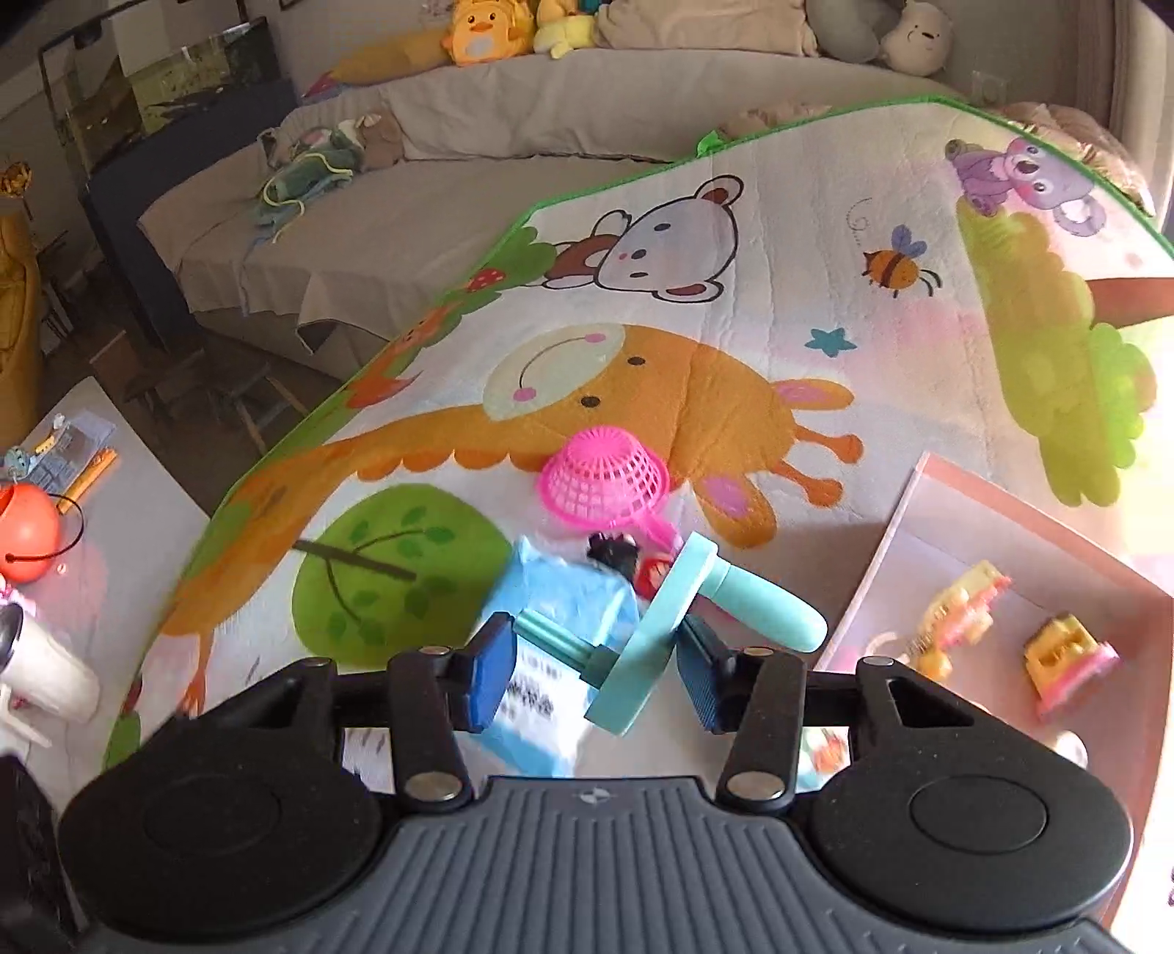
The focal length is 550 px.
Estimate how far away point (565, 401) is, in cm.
41.1
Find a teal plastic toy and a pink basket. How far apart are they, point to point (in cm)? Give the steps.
Teal plastic toy: at (625, 677), depth: about 12.5 cm
Pink basket: at (605, 481), depth: about 31.7 cm
Difference across the image: about 5.1 cm
Depth difference = 31.7 - 12.5 = 19.2 cm
Distance = sqrt(difference across the image^2 + depth difference^2) = sqrt(5.1^2 + 19.2^2) = 19.9 cm
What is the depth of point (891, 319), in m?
0.42
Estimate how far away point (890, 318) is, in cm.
42.1
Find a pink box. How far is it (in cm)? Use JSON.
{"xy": [952, 521], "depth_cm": 26.7}
